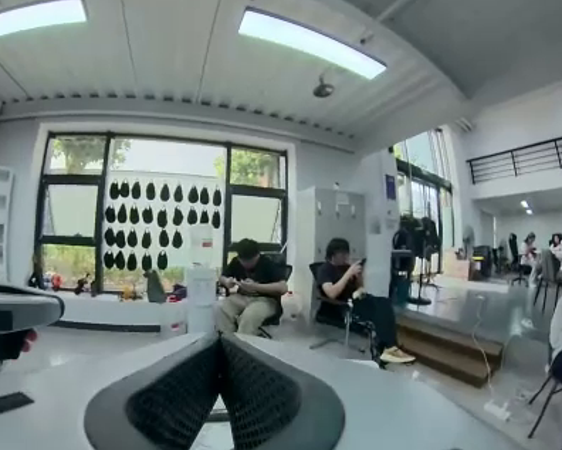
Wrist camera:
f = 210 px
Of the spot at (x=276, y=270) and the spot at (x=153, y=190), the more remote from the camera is the spot at (x=153, y=190).
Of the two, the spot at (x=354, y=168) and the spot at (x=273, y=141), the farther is the spot at (x=354, y=168).
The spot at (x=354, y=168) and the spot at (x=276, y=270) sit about 2.54 meters from each other.
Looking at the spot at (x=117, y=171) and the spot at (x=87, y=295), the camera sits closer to the spot at (x=87, y=295).
